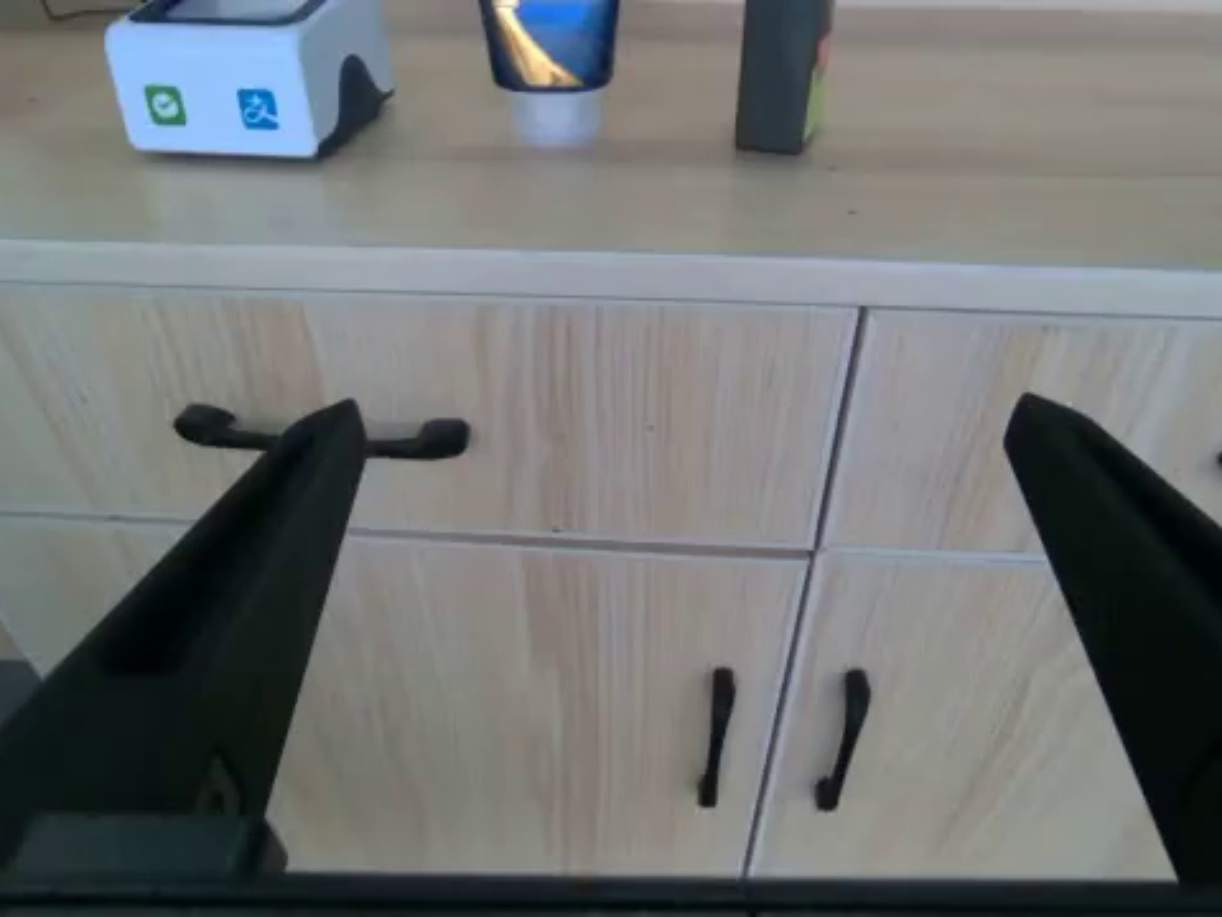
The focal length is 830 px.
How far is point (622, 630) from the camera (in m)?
0.43
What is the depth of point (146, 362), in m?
0.33
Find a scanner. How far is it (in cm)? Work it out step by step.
Location: (240, 77)
Edges: (113, 80), (393, 80)
Span in the image = 393 - 113 = 280 px
Real span ≈ 12.8 cm
Depth = focal length × real span / span in the image = 830 × 12.8 / 280 = 37.9 cm
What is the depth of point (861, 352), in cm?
30.9
